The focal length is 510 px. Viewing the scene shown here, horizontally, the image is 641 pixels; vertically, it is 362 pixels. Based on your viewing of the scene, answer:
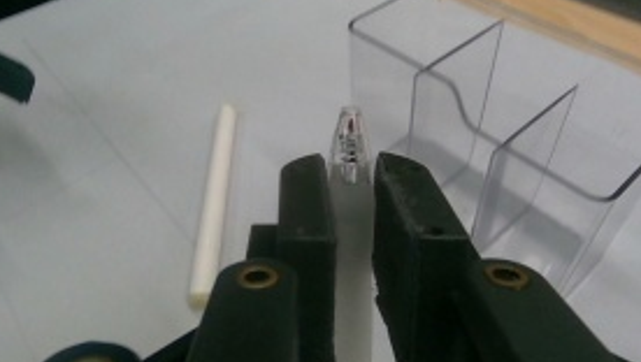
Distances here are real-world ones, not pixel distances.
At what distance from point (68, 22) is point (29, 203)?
219 mm

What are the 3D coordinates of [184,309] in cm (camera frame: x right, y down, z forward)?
(-6.7, 6.3, 24.8)

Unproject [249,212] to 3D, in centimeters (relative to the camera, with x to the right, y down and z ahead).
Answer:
(-4.0, 1.8, 28.7)

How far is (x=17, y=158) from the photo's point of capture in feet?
1.078

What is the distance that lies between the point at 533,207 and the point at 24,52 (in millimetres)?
416

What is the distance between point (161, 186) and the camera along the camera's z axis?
30.4 centimetres

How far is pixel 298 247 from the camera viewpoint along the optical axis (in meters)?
0.075

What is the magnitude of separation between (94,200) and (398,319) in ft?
0.872

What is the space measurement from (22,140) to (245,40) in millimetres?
181

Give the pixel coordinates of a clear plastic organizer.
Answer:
(512, 124)

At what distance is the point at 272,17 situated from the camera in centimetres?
42.9

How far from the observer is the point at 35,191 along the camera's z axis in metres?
0.307

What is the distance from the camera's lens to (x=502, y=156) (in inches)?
7.52

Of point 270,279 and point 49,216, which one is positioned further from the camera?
point 49,216

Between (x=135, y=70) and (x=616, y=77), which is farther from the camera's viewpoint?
(x=135, y=70)

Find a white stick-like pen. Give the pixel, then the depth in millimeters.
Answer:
(210,205), 279 millimeters

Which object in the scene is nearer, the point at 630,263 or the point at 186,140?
the point at 630,263

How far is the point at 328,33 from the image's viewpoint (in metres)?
0.408

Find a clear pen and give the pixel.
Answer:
(349, 140)

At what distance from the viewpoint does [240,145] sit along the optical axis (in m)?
0.325
